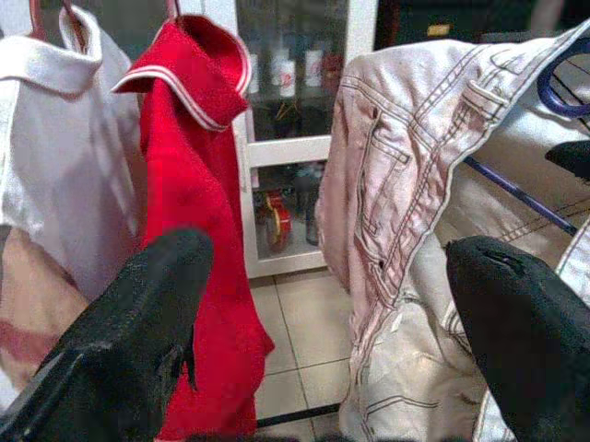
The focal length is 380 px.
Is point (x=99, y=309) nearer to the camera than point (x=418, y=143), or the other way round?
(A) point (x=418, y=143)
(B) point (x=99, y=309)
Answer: (B)
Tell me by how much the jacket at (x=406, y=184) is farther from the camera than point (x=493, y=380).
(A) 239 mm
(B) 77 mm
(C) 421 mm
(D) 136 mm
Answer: (A)
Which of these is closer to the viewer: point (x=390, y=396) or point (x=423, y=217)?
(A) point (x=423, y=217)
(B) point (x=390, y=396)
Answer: (A)
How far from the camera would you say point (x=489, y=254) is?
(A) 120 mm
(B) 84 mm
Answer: (B)
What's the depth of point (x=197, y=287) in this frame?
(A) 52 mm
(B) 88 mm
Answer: (B)
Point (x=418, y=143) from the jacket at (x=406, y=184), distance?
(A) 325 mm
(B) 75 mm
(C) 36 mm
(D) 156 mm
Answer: (C)
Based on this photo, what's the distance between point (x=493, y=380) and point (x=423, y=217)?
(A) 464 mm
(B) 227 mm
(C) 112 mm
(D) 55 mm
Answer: (B)
